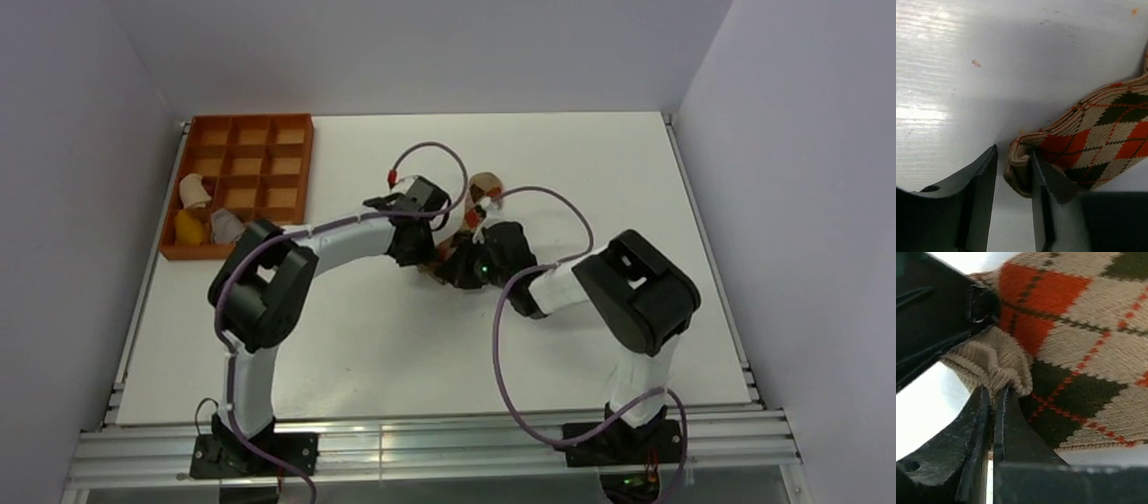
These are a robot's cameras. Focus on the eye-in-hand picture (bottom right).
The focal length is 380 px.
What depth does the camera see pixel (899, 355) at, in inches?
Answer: 4.8 in
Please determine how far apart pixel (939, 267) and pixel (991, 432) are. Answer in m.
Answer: 0.059 m
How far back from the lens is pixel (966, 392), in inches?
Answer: 7.0 in
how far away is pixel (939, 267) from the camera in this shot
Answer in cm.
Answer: 12.6 cm
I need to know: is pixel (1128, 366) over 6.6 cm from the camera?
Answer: yes
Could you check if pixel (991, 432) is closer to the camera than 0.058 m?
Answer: no
